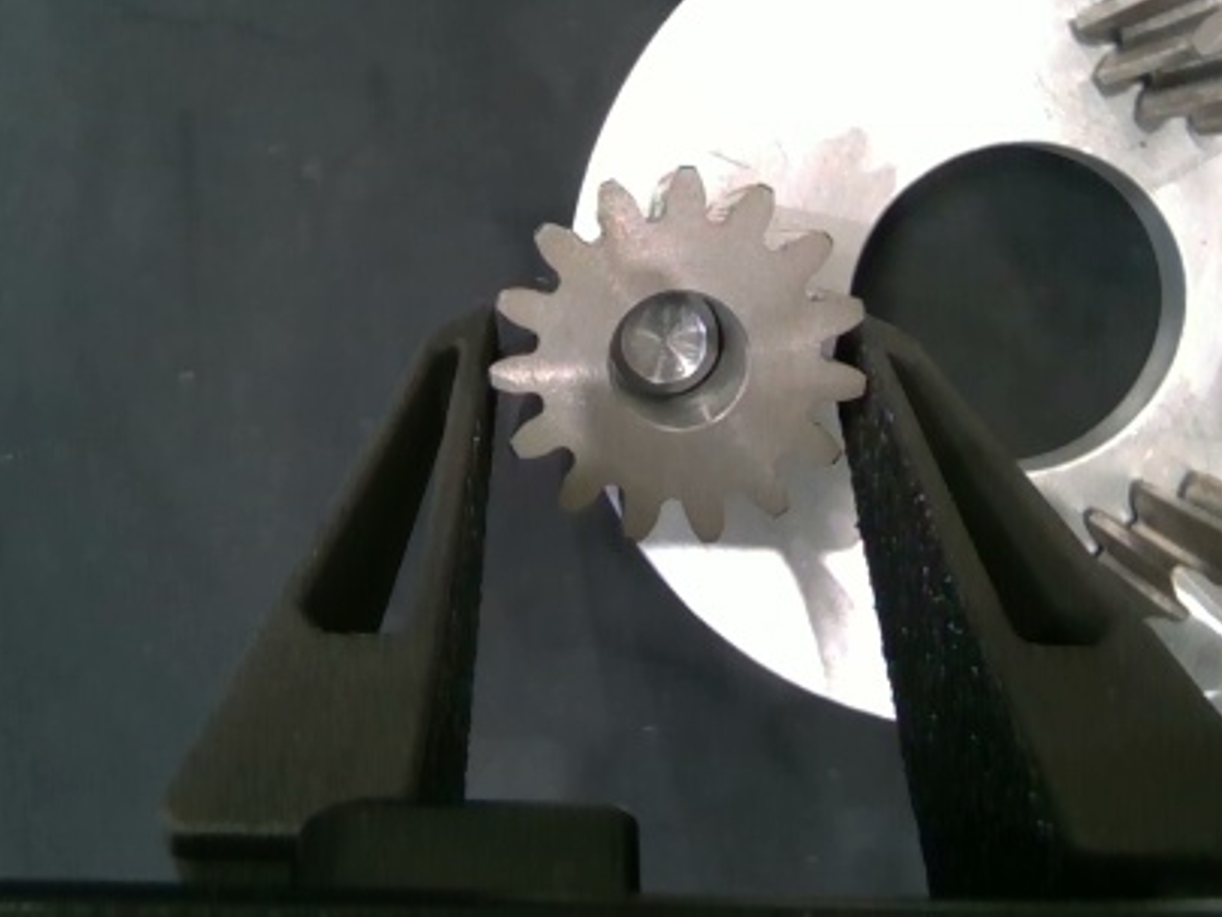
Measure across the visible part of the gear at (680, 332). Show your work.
True span ≈ 3.6 cm
Endpoints: (667, 499), (693, 171)
Span in pixels = √((693 − 667)² + (499 − 171)²) = 329 px
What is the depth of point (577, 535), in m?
0.165
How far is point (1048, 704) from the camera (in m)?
0.071
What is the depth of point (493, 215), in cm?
15.8
